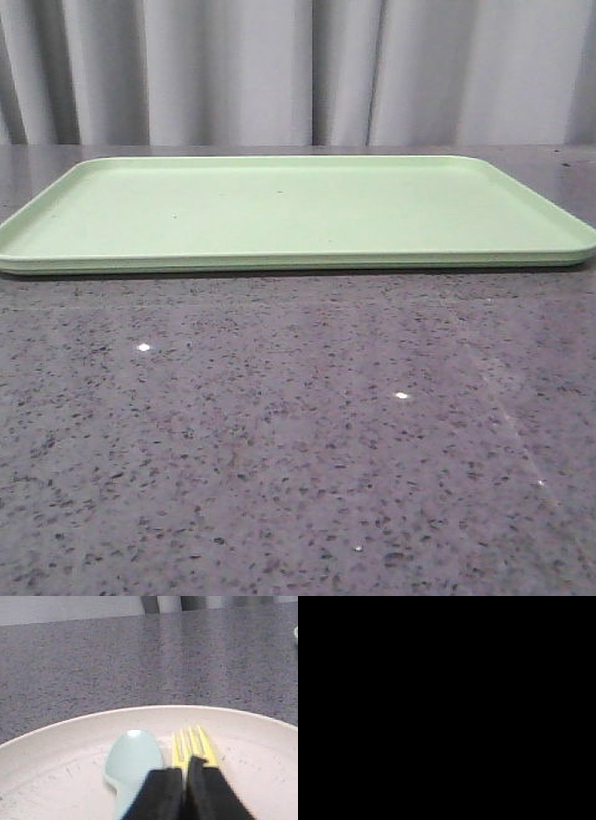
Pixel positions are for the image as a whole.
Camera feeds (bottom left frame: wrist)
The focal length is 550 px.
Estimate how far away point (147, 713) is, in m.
0.331
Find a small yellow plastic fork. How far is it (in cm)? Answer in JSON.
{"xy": [193, 745], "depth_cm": 31.4}
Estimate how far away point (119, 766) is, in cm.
30.0
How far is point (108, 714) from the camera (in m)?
0.329
